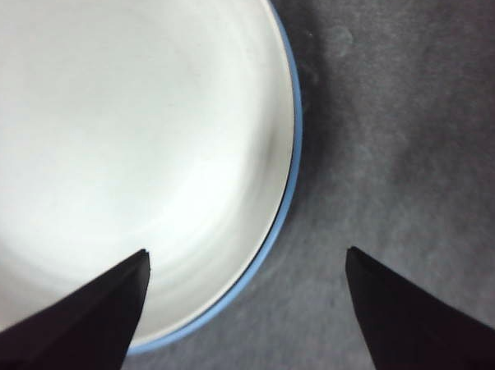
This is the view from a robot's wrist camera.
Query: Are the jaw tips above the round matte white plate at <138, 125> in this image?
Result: No
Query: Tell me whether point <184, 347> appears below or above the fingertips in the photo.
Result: Below
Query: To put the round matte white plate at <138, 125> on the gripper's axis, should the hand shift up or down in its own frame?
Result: Up
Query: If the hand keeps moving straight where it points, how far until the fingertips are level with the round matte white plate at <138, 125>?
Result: 0.072 meters
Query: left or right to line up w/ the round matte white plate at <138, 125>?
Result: Left
